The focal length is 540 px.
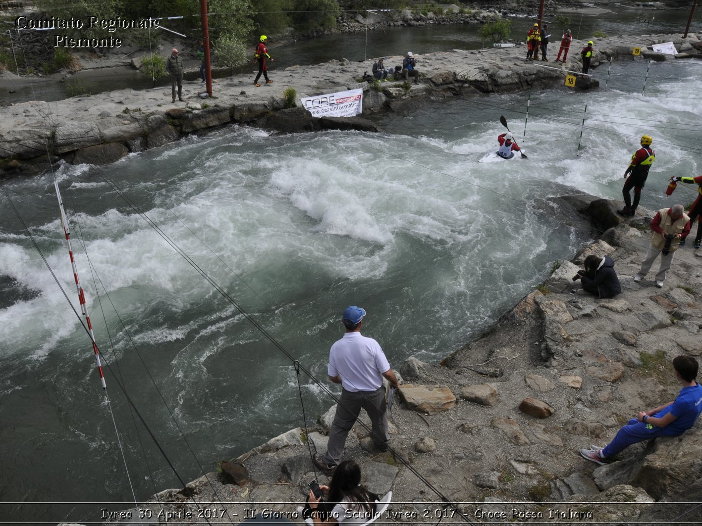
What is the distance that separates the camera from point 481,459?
5763mm

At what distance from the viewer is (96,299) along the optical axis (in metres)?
9.50

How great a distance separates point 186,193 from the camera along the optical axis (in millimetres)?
13358

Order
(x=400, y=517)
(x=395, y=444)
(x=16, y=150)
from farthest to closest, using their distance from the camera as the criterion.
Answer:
(x=16, y=150), (x=395, y=444), (x=400, y=517)

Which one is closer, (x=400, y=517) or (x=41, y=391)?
(x=400, y=517)

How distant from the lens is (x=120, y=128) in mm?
15911

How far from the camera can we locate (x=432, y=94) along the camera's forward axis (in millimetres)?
22631

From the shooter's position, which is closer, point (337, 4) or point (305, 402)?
point (305, 402)

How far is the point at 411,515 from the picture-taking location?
198 inches

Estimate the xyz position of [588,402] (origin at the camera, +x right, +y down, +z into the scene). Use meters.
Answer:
(2.90, 1.71, 6.59)

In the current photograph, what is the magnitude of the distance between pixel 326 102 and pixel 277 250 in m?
9.28

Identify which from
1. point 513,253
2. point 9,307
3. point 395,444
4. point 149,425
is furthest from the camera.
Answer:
point 513,253

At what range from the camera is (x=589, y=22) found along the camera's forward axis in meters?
43.7

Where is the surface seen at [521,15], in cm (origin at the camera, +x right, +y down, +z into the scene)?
(1467, -2128, 4634)

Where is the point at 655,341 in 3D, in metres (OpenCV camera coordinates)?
(4.32, 1.11, 7.67)

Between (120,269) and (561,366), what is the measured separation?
25.8ft

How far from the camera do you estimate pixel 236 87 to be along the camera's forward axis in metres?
20.0

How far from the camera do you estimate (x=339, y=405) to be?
532 centimetres

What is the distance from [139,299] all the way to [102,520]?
438 centimetres

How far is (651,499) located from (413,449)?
89.2 inches

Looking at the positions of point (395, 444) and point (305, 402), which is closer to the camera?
point (395, 444)

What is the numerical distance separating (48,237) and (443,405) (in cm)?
930

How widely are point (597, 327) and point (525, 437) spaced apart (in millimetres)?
2799
